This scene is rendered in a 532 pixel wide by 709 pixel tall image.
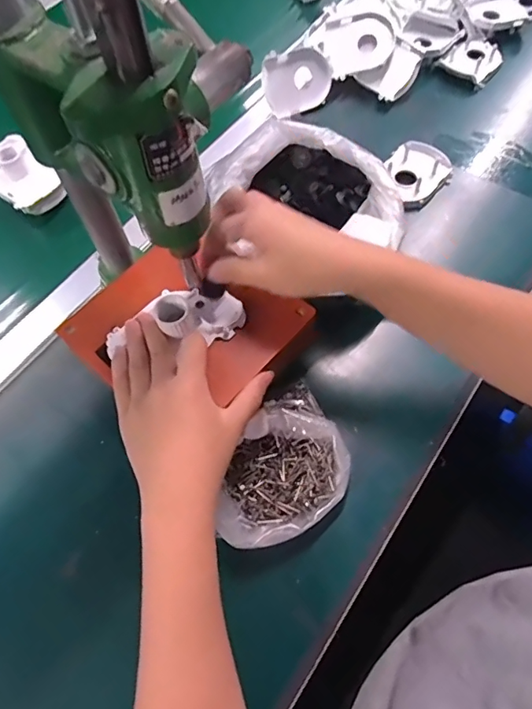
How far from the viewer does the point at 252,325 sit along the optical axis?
1.272ft

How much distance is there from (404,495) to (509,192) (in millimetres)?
353

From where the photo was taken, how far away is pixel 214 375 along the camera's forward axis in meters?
0.369

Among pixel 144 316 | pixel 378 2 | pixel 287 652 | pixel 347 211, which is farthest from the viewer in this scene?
pixel 378 2

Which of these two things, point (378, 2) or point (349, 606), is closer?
point (349, 606)

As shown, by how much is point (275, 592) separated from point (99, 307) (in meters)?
0.263

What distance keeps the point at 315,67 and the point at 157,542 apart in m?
0.556

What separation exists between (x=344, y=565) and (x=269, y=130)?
0.390m

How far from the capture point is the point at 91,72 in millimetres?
219

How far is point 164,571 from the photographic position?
29.6cm

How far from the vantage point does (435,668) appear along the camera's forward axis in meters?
0.351

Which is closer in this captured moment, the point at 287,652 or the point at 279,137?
the point at 287,652

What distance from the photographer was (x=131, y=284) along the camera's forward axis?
0.419 m

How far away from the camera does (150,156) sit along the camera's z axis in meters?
0.240

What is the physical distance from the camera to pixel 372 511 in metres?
0.404

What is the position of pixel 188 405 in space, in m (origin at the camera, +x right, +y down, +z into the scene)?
(-0.051, 0.034, 0.319)

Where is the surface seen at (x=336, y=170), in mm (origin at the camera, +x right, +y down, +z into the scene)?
(70, -182, 483)

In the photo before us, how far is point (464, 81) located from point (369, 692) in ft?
2.215

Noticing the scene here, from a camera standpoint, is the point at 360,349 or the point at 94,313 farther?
the point at 360,349

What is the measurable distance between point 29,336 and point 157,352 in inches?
9.53

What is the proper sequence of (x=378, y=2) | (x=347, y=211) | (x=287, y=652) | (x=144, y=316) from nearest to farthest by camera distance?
(x=287, y=652), (x=144, y=316), (x=347, y=211), (x=378, y=2)

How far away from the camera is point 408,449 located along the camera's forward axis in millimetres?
424

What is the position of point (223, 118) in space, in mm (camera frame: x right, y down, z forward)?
(-68, -383, 791)
